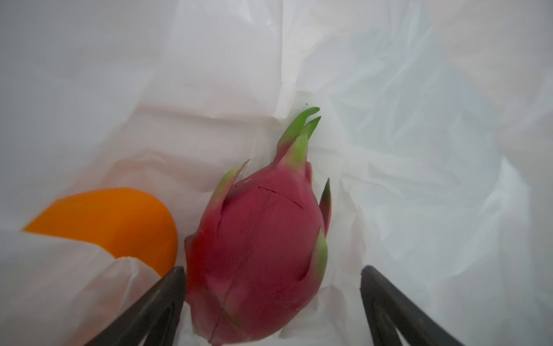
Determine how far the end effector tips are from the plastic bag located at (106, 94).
Roughly 16.2 cm.
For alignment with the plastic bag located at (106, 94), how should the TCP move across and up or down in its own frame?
Left by 11.8 cm, up by 6.9 cm.
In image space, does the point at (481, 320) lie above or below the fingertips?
Below.
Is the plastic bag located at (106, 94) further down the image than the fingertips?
No.
